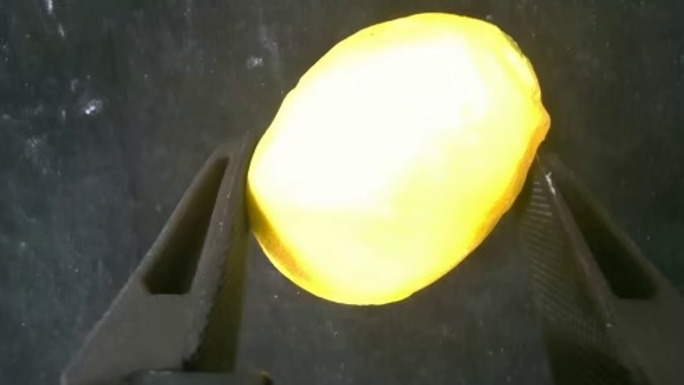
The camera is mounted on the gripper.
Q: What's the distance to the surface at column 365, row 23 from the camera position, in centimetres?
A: 13.2 centimetres.
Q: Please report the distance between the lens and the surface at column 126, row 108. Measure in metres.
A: 0.155 metres.
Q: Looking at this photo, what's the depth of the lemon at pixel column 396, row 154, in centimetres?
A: 9.3 centimetres.
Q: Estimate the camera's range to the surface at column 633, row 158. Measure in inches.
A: 5.1 inches.
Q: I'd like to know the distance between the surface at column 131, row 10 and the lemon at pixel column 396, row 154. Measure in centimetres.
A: 10.7 centimetres.
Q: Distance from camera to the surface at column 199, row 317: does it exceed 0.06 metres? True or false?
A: True.
